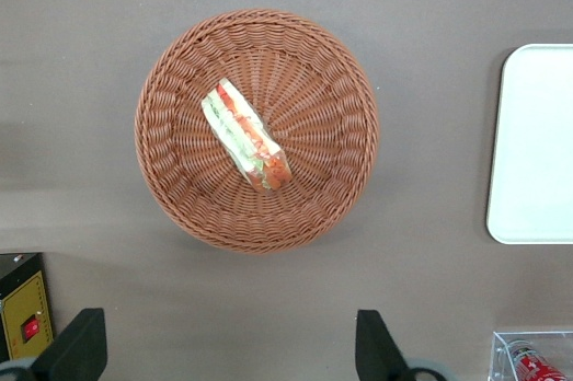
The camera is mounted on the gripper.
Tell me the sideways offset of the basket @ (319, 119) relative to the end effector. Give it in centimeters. Right 8.3cm.
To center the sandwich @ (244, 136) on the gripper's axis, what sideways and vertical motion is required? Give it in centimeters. Left 0.9cm and up 4.9cm.
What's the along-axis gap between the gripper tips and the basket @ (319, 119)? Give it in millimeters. Approx. 403mm.
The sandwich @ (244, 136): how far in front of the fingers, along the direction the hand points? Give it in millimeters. Approx. 307mm.
